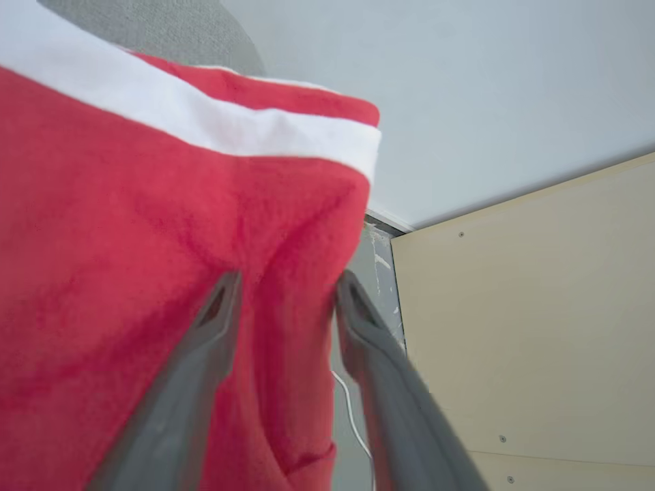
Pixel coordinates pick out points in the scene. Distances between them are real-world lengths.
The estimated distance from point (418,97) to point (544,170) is 33.5 cm.
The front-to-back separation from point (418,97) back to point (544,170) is 15.8 cm.
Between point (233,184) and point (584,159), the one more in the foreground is point (233,184).
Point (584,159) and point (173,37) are 73.3 cm apart.
